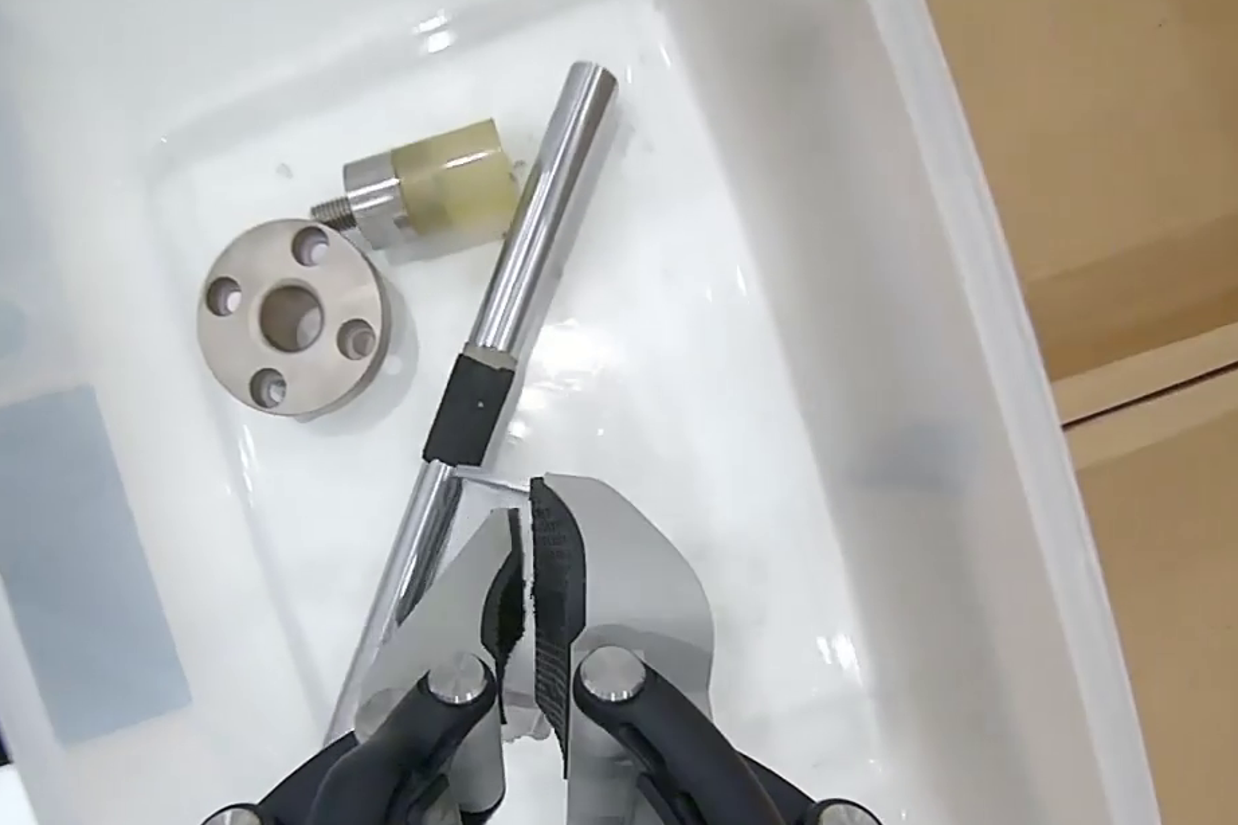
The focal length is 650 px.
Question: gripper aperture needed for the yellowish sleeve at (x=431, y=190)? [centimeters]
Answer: 3.1 cm

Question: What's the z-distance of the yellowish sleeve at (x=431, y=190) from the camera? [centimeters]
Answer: 17.9 cm

